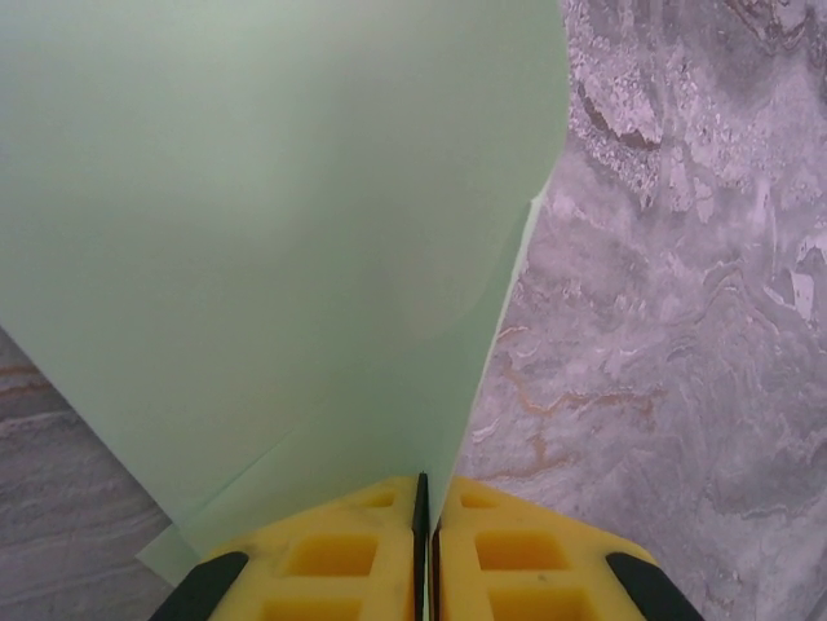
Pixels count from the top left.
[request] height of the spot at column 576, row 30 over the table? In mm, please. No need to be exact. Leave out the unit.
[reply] 0
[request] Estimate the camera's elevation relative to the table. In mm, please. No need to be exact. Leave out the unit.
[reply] 80
